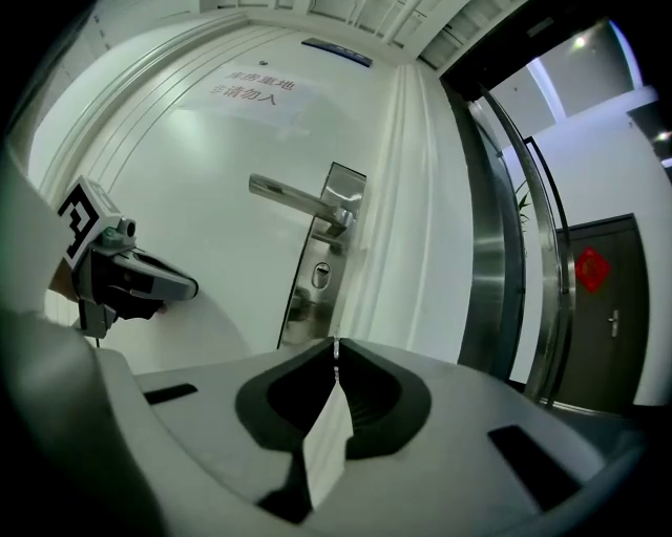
I'd like the distance from the camera to the point at (263, 294). (Unit: cm) Number only.
21.1
Is the keyhole located at (322, 276) at less than 44 centimetres from the camera? (yes/no)
Yes.
Hey, which is nearer the camera, the point at (412, 165) or the handle located at (295, 196)?
handle located at (295, 196)
Depth to the point at (196, 227), please. (Unit: cm) Number only.
18.6
Work out whether the point at (384, 176) or the point at (412, 299) is the more distant one.
point at (384, 176)
Looking at this photo, what's the depth of the point at (394, 191)? (Unit: cm) Number only.
25.3
Range to the point at (328, 138)? (Unit: cm) Number only.
26.7
